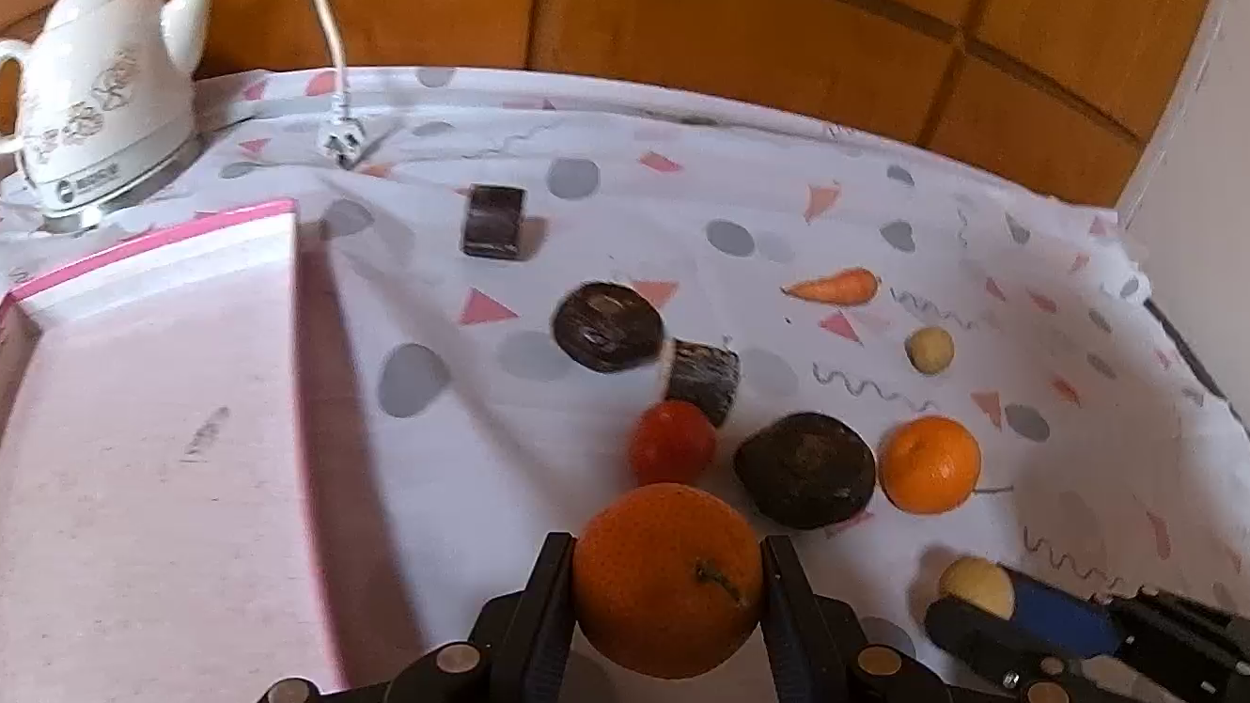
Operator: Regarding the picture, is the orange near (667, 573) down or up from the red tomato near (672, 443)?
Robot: Down
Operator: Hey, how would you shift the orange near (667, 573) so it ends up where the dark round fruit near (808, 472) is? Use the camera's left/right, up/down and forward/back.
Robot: Right by 4.8 cm, up by 0.5 cm, forward by 9.3 cm
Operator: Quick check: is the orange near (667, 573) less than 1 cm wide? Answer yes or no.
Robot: No
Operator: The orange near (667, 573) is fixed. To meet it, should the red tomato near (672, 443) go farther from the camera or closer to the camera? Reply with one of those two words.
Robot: Closer
